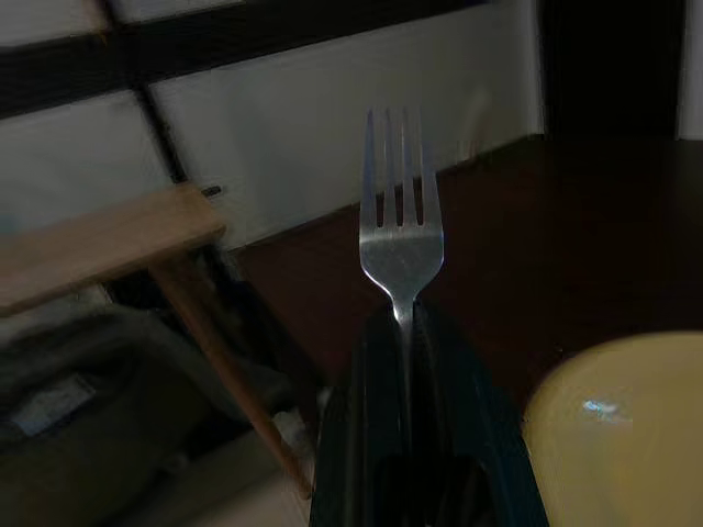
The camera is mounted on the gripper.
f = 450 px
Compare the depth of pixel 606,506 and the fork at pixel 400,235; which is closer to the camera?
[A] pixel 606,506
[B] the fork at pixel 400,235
[B]
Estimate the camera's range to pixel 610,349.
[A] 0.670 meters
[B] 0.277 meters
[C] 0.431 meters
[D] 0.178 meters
[B]
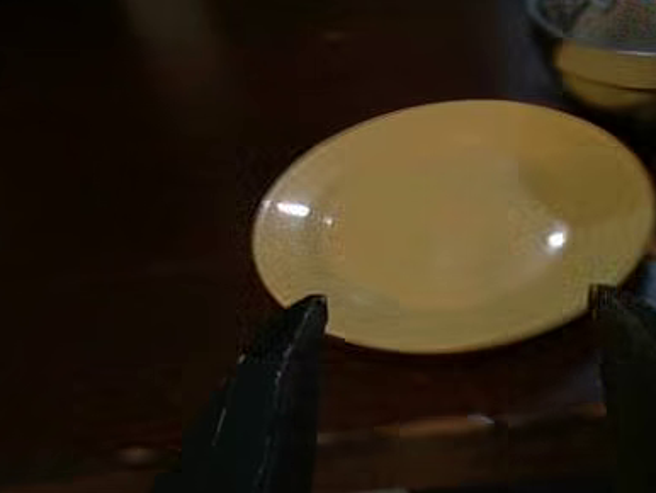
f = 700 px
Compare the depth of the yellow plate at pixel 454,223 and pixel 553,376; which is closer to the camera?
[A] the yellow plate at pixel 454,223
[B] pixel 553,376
[B]
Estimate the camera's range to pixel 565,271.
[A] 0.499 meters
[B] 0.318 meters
[B]
